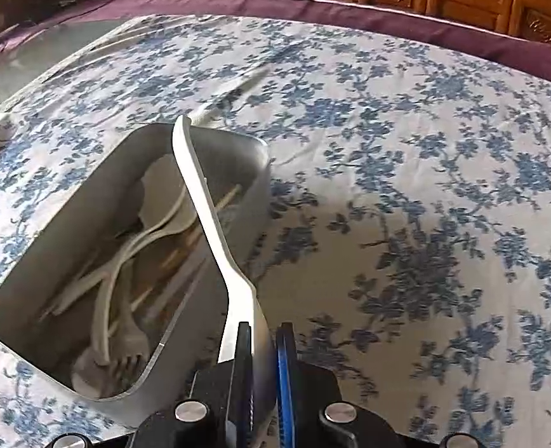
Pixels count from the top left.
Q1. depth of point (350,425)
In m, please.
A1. 0.074

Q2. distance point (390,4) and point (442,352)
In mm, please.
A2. 1156

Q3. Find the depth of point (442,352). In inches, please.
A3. 8.6

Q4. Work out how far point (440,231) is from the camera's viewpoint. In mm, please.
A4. 286

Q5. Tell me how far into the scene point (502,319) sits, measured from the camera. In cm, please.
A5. 23.1

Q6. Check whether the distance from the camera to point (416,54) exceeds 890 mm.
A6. no

